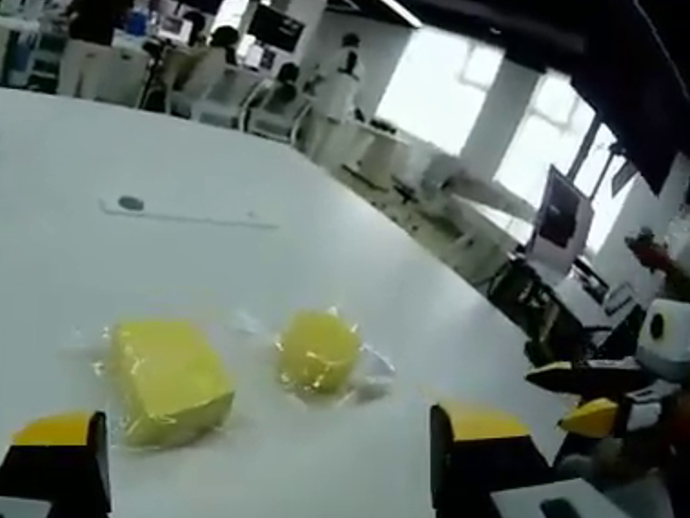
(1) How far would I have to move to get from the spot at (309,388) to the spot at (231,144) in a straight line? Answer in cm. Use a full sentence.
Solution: Measured point to point, the spot at (309,388) and the spot at (231,144) are 81.2 centimeters apart.
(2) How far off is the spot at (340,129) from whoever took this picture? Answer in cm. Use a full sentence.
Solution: The camera is separated from the spot at (340,129) by 378.7 centimeters.
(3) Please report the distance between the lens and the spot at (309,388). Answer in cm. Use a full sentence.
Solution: Along the camera's viewing axis, the spot at (309,388) is 35.5 centimeters out.
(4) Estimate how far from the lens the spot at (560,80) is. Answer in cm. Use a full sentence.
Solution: From where the picture was taken, the spot at (560,80) is about 414.2 centimeters away.
